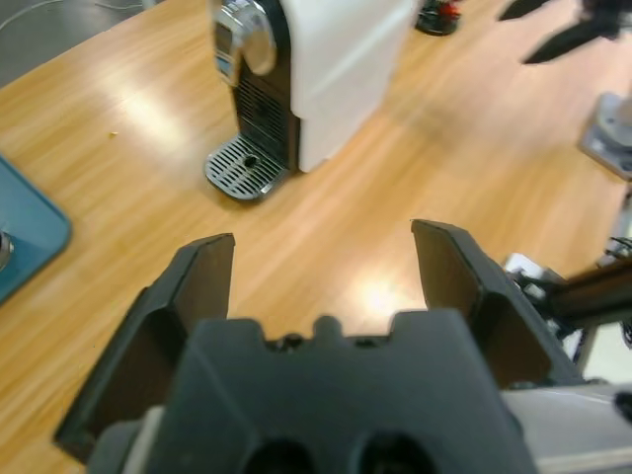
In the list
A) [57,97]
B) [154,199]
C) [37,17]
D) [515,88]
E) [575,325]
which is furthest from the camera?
[37,17]

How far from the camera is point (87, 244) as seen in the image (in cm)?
32.1

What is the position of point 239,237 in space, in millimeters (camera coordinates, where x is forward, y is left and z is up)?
(344, 98, 22)

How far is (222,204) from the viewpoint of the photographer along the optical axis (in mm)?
357

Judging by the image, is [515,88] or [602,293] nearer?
[602,293]

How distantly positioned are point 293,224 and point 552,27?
71.9cm

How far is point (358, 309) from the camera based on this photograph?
32.7 cm

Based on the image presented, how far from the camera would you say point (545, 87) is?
50.8cm

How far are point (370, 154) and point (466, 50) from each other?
0.316 metres

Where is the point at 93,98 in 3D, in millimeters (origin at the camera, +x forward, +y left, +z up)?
(396, 315, 217)

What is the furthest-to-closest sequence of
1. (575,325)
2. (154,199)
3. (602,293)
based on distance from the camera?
(154,199)
(575,325)
(602,293)

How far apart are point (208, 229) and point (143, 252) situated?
7.3cm

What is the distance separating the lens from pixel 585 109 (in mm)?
500

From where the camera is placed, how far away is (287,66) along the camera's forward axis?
0.772ft

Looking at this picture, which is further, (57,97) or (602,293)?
(57,97)

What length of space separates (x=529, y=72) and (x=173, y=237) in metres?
0.652

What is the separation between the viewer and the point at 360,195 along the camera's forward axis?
15.13 inches

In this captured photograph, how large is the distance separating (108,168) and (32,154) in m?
0.100

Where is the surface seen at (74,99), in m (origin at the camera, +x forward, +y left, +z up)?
(0.393, 0.340, 0.215)

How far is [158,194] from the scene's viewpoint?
13.89 inches

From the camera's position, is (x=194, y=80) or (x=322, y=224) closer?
(x=322, y=224)

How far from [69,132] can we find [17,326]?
247 mm

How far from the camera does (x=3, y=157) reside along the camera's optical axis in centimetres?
33.8
